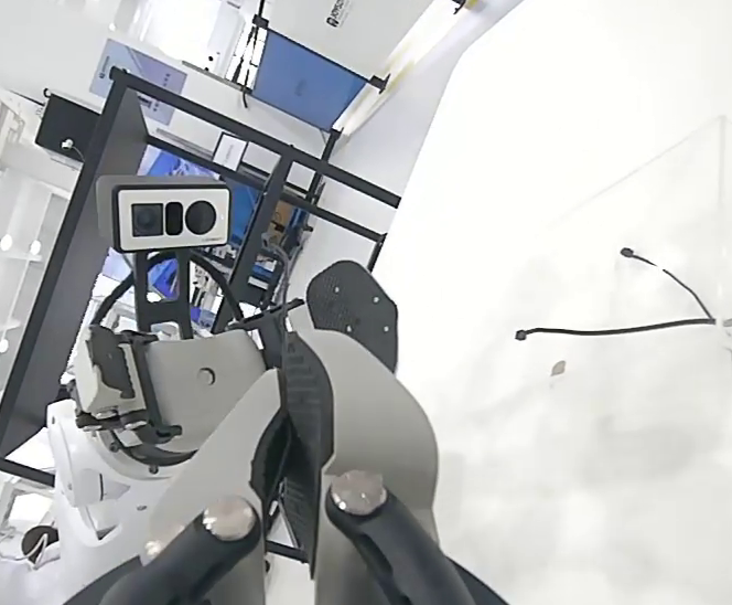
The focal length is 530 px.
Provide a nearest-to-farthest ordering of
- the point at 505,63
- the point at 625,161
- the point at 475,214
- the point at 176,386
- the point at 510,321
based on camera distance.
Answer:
1. the point at 176,386
2. the point at 625,161
3. the point at 510,321
4. the point at 475,214
5. the point at 505,63

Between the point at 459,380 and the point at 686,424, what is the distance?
18.6 cm

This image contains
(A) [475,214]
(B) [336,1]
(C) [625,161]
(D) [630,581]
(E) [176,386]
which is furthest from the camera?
(B) [336,1]

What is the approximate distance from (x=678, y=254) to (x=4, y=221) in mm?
5695

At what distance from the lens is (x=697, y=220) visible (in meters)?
0.269

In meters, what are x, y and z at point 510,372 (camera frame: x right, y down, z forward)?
(0.090, 0.048, 0.354)

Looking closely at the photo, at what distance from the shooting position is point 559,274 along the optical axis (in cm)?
34.7

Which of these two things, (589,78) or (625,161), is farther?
(589,78)

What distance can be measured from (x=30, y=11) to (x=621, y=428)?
11.719 ft

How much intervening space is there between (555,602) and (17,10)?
3.628 metres

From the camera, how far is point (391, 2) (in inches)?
96.11

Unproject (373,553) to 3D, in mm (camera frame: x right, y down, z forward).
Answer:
(1, 35, 73)

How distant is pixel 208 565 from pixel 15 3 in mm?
3667

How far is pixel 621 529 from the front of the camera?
0.236 meters

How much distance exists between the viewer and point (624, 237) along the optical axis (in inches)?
12.13

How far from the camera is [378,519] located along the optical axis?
0.076 meters

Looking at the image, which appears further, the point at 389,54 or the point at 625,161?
the point at 389,54

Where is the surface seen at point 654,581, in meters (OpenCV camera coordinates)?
(0.112, 0.110, 0.213)

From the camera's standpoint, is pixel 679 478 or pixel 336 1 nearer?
pixel 679 478

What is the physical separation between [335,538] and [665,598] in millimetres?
189

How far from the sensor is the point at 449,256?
19.74 inches

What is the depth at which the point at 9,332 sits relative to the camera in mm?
4960

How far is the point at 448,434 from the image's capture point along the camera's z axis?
1.271ft
